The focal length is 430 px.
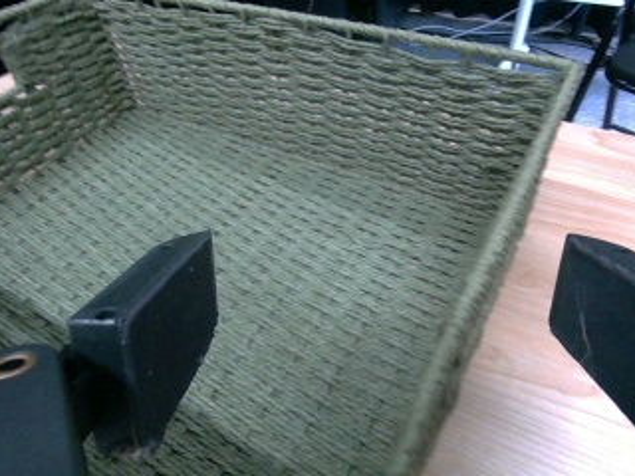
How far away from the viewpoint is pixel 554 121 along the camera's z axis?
0.176 m

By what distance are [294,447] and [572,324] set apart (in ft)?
0.540

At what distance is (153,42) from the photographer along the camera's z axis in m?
0.361

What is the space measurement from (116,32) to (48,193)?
149mm

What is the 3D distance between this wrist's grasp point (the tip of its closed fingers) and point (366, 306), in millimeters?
155

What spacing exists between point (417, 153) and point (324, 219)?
80 millimetres

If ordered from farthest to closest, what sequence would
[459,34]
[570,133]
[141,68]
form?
1. [459,34]
2. [141,68]
3. [570,133]

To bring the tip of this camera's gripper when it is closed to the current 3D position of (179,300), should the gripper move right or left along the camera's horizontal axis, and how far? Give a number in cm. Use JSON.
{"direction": "left", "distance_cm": 4.0}

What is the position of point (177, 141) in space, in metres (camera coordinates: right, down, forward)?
(-0.125, -0.086, 0.394)

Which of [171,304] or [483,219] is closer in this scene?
[171,304]

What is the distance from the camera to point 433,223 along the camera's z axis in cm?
29.8

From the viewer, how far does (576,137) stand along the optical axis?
35.6 cm

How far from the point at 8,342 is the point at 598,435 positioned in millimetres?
328

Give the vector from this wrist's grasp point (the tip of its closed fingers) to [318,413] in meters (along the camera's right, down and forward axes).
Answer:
(-0.014, 0.084, 0.110)

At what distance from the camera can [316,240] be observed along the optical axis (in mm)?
297

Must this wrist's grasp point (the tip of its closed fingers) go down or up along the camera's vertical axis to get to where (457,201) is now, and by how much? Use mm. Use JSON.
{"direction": "up", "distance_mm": 33}

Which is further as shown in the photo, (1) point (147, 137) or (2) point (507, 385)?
(1) point (147, 137)

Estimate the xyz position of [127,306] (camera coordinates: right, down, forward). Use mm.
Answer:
(-28, 10, 66)

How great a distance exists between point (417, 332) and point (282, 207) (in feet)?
0.450

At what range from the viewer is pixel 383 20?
1504 mm

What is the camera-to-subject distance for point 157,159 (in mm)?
378

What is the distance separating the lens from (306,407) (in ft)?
0.737

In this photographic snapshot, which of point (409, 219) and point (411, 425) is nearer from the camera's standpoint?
point (411, 425)

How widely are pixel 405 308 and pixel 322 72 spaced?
166 mm

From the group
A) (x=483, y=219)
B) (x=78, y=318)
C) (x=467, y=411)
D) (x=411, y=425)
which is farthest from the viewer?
(x=483, y=219)

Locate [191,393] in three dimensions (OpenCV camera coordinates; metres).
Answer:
(-0.067, 0.084, 0.235)

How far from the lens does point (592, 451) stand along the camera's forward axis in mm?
196
